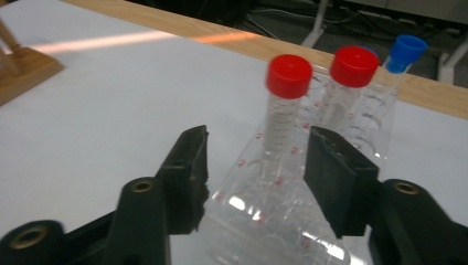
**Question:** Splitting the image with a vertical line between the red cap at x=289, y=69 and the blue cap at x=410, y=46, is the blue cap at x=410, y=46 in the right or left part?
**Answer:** right

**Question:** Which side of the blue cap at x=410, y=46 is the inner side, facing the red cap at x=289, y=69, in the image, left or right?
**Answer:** left

